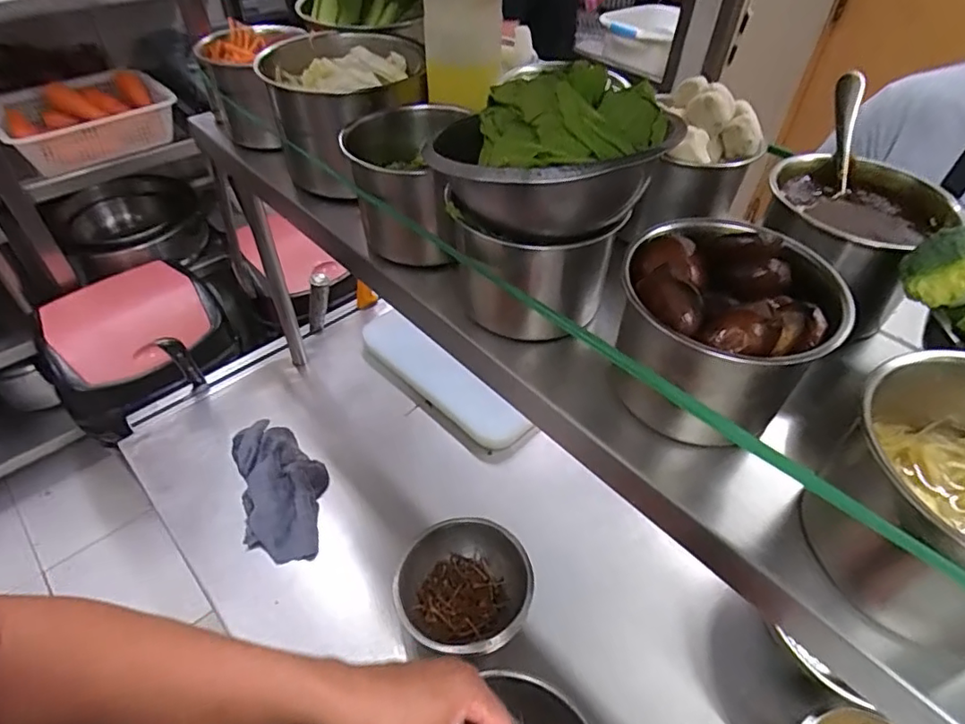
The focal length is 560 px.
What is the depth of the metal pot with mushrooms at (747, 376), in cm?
34.2
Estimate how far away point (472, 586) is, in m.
0.617
